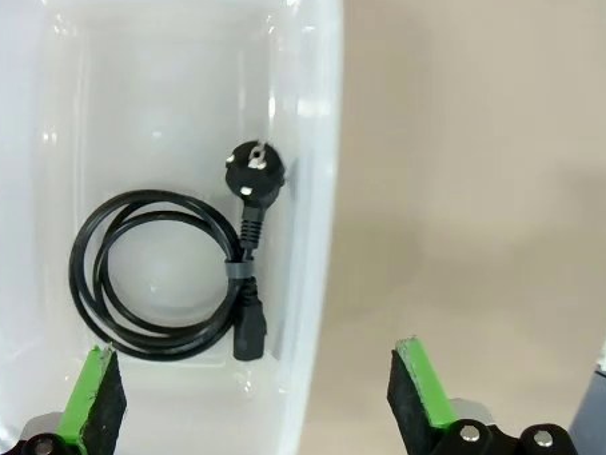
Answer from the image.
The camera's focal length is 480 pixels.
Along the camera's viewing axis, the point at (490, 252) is 37.7 centimetres out.
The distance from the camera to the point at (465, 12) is 33.0 centimetres.
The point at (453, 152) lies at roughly 35.5 centimetres from the camera.
